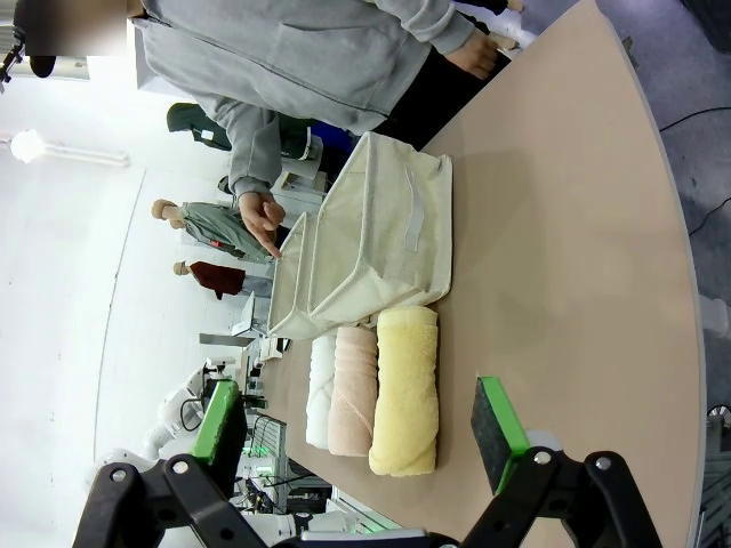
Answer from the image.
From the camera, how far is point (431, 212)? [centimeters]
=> About 55.4 cm
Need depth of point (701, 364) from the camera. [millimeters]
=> About 215 mm
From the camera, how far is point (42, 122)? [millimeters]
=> About 3851 mm
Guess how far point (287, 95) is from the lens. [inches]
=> About 26.1 in
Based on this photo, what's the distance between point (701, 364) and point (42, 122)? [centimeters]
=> About 604.2 cm
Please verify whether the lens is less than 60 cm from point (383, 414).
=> Yep
